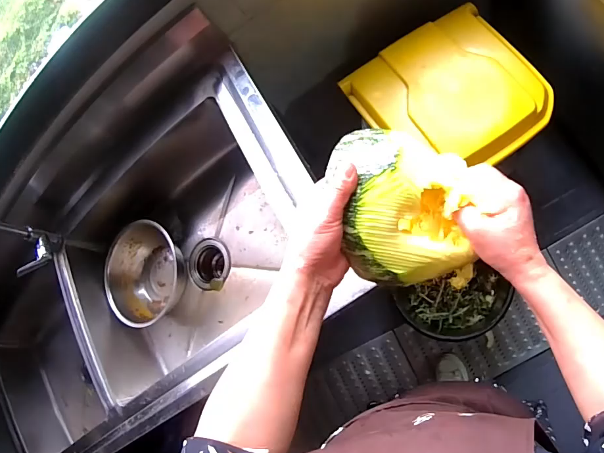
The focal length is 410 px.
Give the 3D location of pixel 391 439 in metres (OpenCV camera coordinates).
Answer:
(0.059, 0.154, 0.258)

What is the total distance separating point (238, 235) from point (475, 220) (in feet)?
2.096

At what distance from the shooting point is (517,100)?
75.2 cm

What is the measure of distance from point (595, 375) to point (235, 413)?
0.318m

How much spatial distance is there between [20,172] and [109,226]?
26.7 cm

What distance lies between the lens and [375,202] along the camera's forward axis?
0.360 meters

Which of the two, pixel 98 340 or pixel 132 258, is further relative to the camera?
pixel 132 258

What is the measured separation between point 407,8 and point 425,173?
81.1cm

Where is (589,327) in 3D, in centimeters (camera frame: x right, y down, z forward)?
(24.4, 8.6, 27.6)

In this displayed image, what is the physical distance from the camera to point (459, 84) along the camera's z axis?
0.800 metres

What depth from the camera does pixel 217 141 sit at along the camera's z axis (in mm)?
916

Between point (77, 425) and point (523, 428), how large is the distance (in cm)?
128.6

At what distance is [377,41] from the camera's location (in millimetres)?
1042

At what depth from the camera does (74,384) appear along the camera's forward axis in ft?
3.472

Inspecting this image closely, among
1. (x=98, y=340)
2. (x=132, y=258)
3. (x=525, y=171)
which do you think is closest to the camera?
(x=98, y=340)

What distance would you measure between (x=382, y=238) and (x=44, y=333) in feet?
4.234

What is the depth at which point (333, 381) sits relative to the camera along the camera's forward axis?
51.58 inches

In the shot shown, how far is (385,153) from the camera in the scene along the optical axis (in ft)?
1.204

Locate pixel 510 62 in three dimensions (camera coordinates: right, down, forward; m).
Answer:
(0.455, -0.390, 0.783)

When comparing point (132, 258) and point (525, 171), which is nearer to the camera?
point (132, 258)

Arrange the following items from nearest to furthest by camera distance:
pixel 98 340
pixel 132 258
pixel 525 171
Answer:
pixel 98 340 → pixel 132 258 → pixel 525 171

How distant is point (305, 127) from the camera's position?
1.204 meters
